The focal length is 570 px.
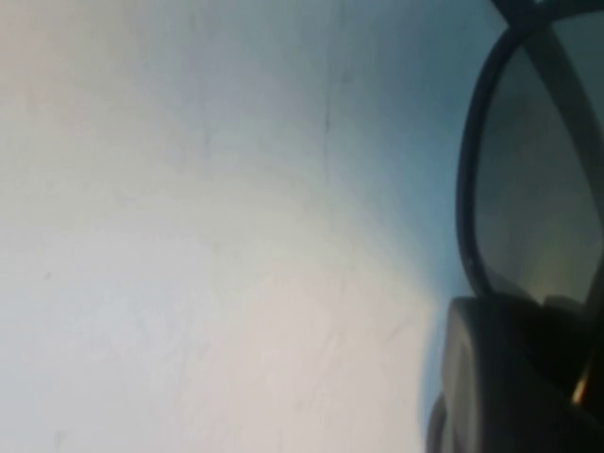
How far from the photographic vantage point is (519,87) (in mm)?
121

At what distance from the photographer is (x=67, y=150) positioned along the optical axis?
0.124m

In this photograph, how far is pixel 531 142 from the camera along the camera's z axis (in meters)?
0.124

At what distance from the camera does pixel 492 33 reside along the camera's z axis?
118 mm

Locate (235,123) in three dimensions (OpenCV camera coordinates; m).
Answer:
(-0.014, -0.025, 0.123)

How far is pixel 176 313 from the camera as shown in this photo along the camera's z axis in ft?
0.457

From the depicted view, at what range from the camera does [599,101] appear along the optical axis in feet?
0.380

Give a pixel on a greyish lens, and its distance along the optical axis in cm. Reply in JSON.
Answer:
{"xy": [537, 189], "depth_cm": 12.6}

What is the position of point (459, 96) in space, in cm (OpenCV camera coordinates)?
(3.4, -3.0, 12.3)

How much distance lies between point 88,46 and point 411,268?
8.5 cm

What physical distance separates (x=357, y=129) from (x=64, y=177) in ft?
0.212

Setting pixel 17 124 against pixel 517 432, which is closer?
pixel 517 432

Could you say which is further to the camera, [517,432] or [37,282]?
[37,282]

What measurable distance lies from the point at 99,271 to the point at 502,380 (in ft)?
0.303

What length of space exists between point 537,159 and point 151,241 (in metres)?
0.088

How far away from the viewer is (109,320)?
13.9 cm

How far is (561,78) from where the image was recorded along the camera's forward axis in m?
0.118
